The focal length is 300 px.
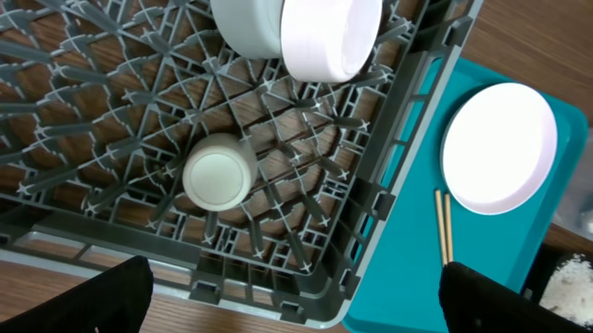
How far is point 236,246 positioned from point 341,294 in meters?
0.141

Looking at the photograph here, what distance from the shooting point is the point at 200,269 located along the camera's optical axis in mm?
330

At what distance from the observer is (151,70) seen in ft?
1.065

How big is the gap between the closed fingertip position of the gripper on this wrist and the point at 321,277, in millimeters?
302

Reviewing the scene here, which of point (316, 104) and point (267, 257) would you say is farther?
point (267, 257)

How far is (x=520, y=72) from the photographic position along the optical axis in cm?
42.9

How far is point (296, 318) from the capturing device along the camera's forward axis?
32.0cm

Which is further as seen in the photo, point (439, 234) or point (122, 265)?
point (439, 234)

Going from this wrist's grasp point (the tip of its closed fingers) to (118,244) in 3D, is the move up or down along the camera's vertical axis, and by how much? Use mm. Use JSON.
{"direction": "down", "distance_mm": 47}

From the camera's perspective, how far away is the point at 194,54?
327mm

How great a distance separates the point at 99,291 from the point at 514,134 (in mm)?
523

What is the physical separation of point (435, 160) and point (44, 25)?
1.598 ft

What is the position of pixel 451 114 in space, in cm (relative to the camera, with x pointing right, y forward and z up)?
(21.5, 41.7, 7.4)

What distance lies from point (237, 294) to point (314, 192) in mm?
150

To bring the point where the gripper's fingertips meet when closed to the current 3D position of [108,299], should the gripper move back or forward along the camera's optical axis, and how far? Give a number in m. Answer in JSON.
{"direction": "back", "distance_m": 0.021}

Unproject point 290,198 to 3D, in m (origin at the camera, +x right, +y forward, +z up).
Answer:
(-0.008, 0.392, -0.040)

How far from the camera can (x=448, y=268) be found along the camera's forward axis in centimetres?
9.2

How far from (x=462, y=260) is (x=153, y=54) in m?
0.516

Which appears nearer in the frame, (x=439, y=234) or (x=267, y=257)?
(x=267, y=257)

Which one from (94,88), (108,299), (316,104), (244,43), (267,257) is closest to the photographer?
(108,299)

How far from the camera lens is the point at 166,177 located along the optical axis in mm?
351

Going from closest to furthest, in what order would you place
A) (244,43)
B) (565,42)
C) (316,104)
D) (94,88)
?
(244,43), (316,104), (94,88), (565,42)

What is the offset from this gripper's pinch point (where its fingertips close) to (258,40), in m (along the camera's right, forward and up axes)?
(-0.031, 0.159, 0.142)

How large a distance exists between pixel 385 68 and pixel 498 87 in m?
0.173

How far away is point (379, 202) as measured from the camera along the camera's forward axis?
33.0 centimetres

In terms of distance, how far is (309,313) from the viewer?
13.00 inches

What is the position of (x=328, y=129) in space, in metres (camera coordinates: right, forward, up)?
(0.040, 0.383, 0.049)
